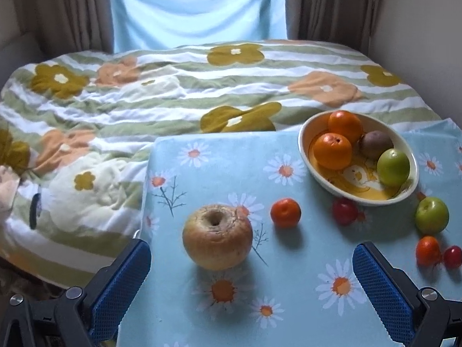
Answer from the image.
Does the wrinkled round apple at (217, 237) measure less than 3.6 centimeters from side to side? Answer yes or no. no
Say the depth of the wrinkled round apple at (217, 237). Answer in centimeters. 21.7 centimeters
